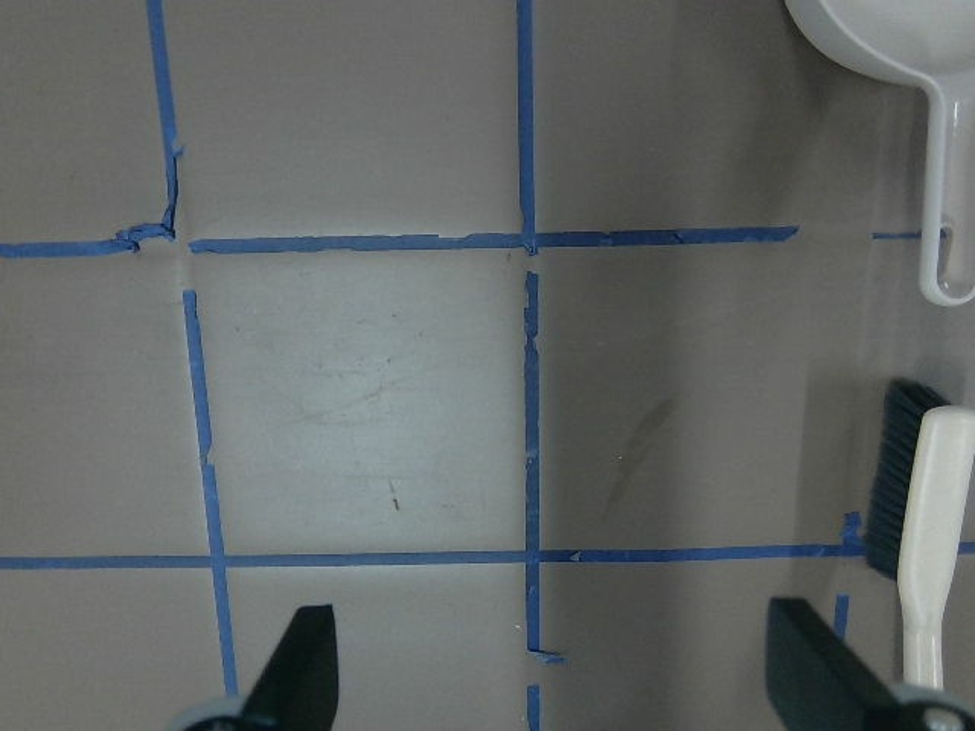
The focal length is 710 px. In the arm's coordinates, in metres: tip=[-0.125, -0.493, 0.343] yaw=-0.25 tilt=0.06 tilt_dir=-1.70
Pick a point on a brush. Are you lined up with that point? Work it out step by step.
Brush: at (928, 535)
Going straight down, the gripper lands at: (509, 366)
Error right in the picture ≈ 0.281 m
Error up in the picture ≈ -0.113 m
Picture right, in the arm's axes = (cos(yaw), sin(yaw)) = (cos(-0.25), sin(-0.25)) = (0.969, -0.247)
Picture up, in the arm's axes = (-sin(yaw), cos(yaw)) = (0.247, 0.969)
Move = error right × picture right + error up × picture up = 0.281 × (0.969, -0.247) + (-0.113) × (0.247, 0.969) = (0.244, -0.179) m
Goal = tip + move = (-0.125, -0.493) + (0.244, -0.179) = (0.119, -0.672) m
Distance to move = √(0.244² + (-0.179)²) = 0.303 m
Lined up (within 0.02 m)? 0.303 ≥ 0.02, so no
